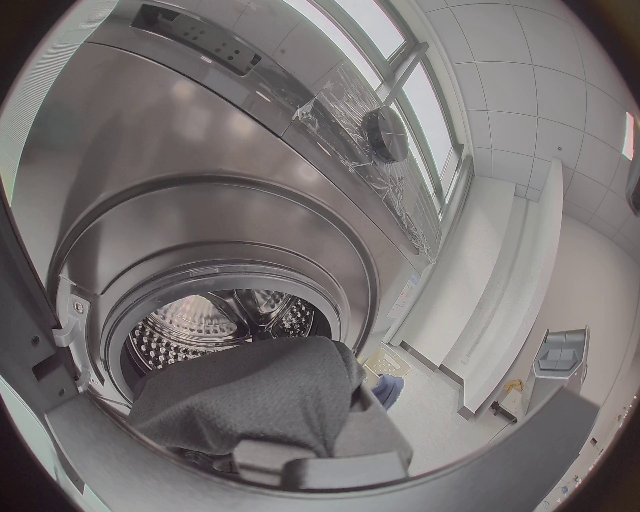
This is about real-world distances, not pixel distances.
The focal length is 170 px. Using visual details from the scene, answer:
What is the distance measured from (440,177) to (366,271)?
2301 millimetres

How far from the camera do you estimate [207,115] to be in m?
0.078

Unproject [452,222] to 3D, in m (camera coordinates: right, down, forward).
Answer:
(1.675, -0.419, 1.812)

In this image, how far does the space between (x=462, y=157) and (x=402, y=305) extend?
109.26 inches

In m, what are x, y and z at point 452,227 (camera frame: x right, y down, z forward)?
(1.688, -0.360, 1.838)

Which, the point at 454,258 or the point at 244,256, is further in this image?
the point at 454,258

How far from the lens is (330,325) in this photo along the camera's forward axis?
0.227 meters

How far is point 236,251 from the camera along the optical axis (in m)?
0.133

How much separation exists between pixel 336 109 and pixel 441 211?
2399 millimetres

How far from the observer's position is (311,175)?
0.133 m

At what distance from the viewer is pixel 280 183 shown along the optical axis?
0.405 ft

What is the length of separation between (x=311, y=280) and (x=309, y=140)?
132mm

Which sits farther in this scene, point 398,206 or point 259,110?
point 398,206

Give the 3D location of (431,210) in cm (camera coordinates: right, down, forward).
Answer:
(20.1, -8.1, 27.0)

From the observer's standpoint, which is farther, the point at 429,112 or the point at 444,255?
the point at 444,255

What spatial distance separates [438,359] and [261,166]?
2619 millimetres

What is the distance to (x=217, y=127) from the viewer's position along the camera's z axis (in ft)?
0.277

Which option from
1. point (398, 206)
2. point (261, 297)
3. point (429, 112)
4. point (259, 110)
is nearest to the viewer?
point (259, 110)

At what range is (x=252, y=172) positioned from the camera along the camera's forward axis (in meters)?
0.110

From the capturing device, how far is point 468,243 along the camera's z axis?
1.765 meters

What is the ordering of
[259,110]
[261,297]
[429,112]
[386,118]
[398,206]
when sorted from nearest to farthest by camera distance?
1. [259,110]
2. [386,118]
3. [398,206]
4. [261,297]
5. [429,112]

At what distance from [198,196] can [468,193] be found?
2870 mm

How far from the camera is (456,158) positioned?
1.763m
